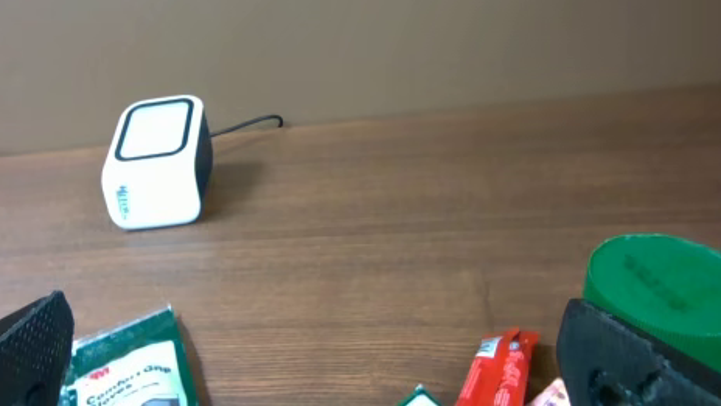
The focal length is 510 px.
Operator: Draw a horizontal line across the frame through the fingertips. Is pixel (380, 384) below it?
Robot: yes
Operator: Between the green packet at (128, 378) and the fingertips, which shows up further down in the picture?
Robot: the green packet at (128, 378)
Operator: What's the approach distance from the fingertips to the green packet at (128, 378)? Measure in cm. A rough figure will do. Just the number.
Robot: 13
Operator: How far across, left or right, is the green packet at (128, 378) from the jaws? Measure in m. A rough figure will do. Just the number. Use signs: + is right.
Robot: -0.11
